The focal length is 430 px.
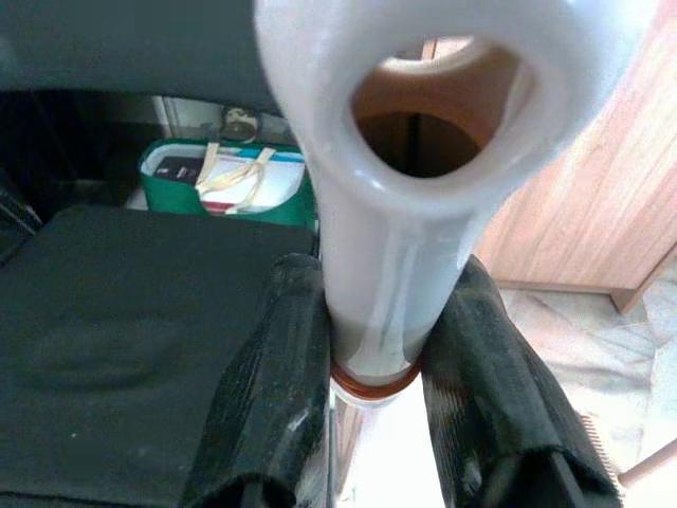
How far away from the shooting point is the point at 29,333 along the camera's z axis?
1.457 ft

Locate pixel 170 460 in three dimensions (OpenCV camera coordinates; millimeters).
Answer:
(-145, 174, 362)

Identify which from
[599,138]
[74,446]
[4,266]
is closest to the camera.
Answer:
[74,446]

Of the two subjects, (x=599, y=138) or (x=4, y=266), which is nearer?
(x=4, y=266)

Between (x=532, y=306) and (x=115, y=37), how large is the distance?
38.16 inches

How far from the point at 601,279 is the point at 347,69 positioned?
1.067 metres

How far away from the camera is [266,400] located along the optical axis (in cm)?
5.8

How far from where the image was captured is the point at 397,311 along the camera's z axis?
6.6 cm

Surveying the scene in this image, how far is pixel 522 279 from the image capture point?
0.963 m

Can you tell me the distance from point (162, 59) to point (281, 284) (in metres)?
0.438

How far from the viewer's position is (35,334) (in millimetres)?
443

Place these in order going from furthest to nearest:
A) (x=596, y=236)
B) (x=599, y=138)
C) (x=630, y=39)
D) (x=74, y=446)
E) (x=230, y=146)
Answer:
(x=230, y=146) → (x=596, y=236) → (x=599, y=138) → (x=74, y=446) → (x=630, y=39)

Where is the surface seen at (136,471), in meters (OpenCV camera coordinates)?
(-0.171, 0.181, 0.357)

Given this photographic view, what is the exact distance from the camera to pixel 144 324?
1.504ft

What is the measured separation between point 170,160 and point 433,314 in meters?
1.008

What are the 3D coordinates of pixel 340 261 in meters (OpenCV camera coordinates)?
(0.000, 0.001, 0.063)

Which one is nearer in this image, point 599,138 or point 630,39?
point 630,39

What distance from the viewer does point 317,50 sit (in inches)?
1.89

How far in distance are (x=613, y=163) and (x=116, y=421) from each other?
0.821 meters

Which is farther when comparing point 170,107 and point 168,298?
point 170,107

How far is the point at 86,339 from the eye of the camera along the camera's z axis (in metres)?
0.443

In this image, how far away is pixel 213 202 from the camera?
87.0 cm

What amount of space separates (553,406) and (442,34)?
0.160ft
